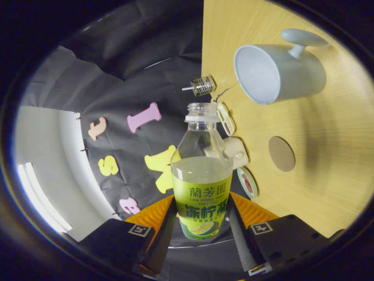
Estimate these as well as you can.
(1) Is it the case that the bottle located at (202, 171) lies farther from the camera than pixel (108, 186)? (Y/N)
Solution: N
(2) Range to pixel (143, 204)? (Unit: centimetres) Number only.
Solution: 92.1
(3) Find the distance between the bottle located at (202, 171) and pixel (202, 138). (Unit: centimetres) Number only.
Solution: 3.1
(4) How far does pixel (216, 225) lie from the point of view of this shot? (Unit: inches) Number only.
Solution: 4.1
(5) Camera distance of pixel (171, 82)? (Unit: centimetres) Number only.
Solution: 82.9
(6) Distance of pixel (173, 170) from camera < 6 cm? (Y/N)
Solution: N
